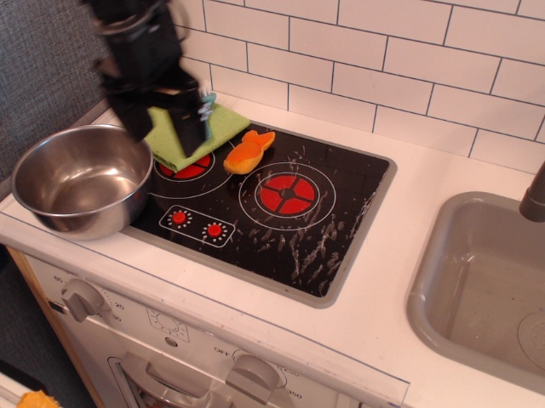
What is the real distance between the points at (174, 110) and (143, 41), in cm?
5.1
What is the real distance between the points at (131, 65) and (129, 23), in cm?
3.2
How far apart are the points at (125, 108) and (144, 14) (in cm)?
9.1
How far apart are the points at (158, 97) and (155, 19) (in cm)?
5.7
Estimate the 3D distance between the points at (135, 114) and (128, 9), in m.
0.107
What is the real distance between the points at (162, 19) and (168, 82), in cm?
4.4
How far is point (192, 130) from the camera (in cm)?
40.4
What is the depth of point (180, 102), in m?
0.376
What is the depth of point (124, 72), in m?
0.377
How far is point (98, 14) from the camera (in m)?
0.340
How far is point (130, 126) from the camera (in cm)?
42.8
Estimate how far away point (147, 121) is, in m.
0.444
